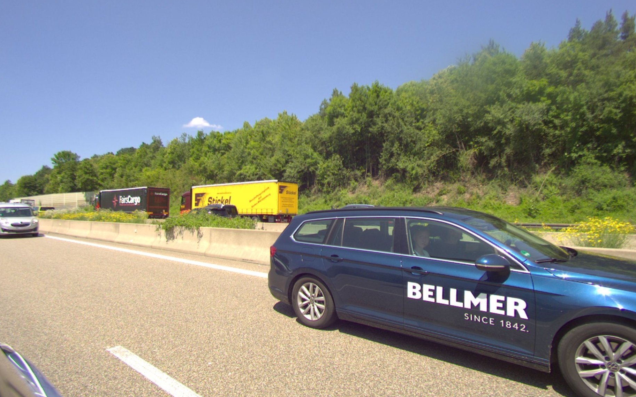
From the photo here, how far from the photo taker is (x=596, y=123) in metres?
28.0

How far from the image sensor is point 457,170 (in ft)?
121

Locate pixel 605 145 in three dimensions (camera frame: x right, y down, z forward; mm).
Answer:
(23893, -4279, 29775)

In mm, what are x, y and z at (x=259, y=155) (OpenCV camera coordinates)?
(-8916, -6316, 52445)

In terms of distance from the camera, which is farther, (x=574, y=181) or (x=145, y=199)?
(x=145, y=199)

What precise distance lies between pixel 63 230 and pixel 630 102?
39.3m

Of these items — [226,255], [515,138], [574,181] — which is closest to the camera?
[226,255]

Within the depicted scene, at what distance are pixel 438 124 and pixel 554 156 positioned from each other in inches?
424

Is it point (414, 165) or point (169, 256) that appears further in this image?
point (414, 165)

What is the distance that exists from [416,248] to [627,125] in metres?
32.1

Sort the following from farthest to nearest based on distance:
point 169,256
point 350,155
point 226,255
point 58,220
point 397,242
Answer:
point 350,155 > point 58,220 > point 169,256 > point 226,255 > point 397,242

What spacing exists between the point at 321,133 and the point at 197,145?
142ft

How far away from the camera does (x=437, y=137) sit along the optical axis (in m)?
36.7

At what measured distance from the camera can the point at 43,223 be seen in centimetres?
2290

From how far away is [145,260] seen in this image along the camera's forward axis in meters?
9.92

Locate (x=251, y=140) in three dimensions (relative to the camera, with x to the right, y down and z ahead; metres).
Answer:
(-12.52, -10.64, 65.17)

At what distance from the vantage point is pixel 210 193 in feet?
118

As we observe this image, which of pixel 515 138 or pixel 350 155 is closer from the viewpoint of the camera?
pixel 515 138

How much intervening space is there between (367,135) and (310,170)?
816cm

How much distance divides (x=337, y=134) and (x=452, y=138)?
42.0 feet

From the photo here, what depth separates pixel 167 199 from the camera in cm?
3713

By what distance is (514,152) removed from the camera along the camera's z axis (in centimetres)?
3567

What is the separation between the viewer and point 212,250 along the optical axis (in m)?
10.2
